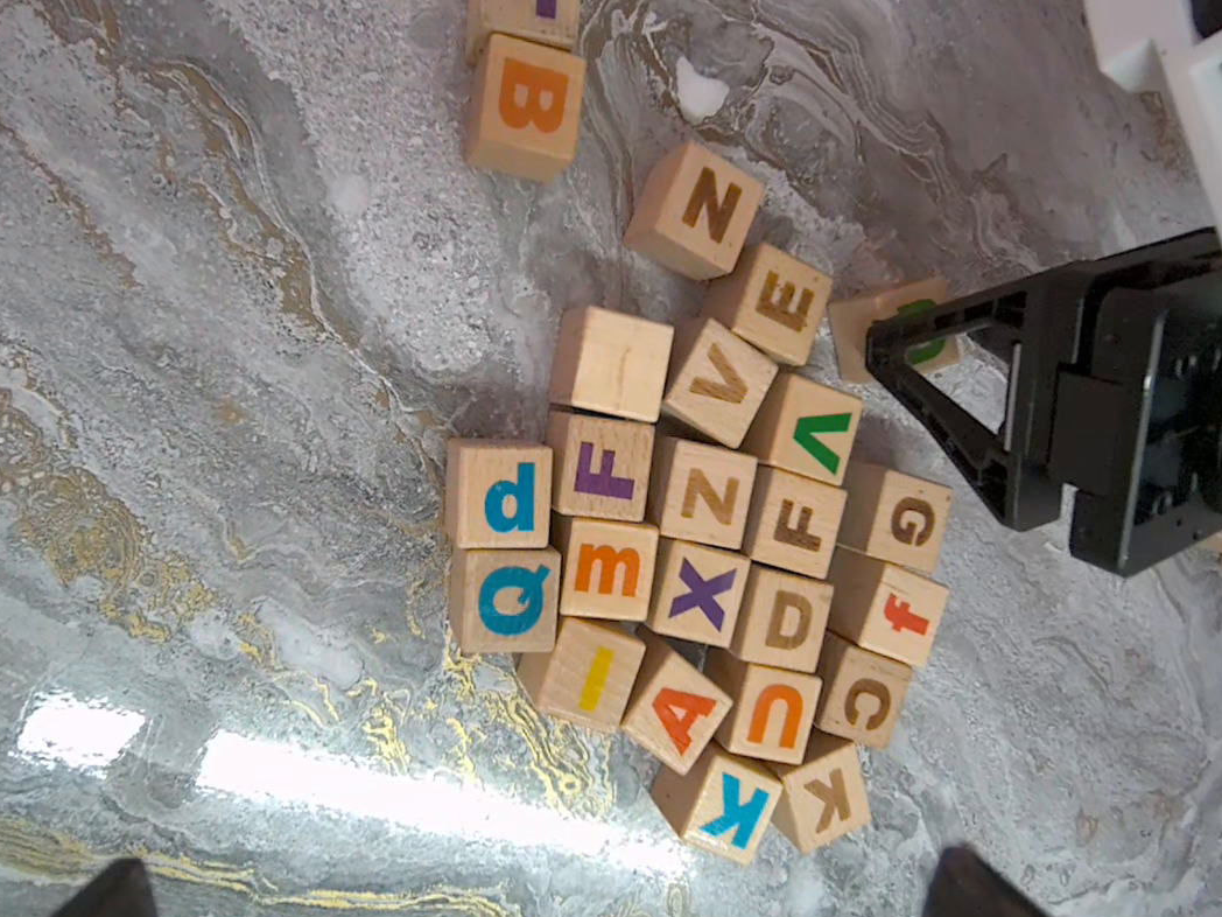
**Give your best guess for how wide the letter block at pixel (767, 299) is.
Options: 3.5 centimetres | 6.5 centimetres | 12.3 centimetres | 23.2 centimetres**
3.5 centimetres

